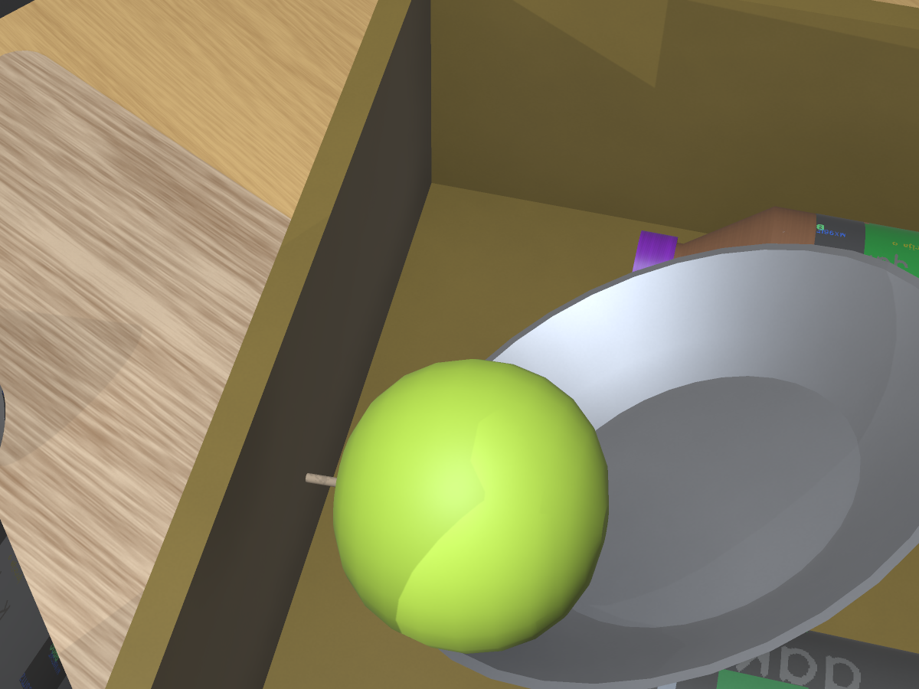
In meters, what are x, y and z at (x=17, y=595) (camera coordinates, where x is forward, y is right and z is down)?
(0.358, -0.098, 0.056)

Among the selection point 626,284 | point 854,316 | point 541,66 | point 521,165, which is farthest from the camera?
point 521,165

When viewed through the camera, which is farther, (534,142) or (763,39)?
(534,142)

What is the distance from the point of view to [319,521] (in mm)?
547

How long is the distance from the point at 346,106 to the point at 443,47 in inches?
3.57

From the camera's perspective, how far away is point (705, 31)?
547mm

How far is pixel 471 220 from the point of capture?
62.9 centimetres

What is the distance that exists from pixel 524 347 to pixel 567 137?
121 millimetres

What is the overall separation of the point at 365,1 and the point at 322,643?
31.1cm

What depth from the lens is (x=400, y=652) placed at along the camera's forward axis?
519 mm

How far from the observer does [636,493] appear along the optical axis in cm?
46.7

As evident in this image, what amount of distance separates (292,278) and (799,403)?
0.151m

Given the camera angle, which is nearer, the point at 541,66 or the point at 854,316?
the point at 854,316

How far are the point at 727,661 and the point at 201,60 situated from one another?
0.404 m

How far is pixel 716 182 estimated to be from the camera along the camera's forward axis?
1.979 feet

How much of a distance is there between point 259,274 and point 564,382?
16.0cm

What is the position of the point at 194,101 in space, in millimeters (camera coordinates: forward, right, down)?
(671, -110, -101)

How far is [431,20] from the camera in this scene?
0.572m

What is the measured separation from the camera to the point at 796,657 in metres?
0.436

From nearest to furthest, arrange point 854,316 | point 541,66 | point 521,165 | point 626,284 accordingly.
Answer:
1. point 854,316
2. point 626,284
3. point 541,66
4. point 521,165

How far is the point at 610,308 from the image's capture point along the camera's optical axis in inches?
20.15

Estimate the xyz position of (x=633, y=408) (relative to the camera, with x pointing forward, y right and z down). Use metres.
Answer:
(0.497, 0.054, 0.020)

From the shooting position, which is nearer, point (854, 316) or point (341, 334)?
point (854, 316)
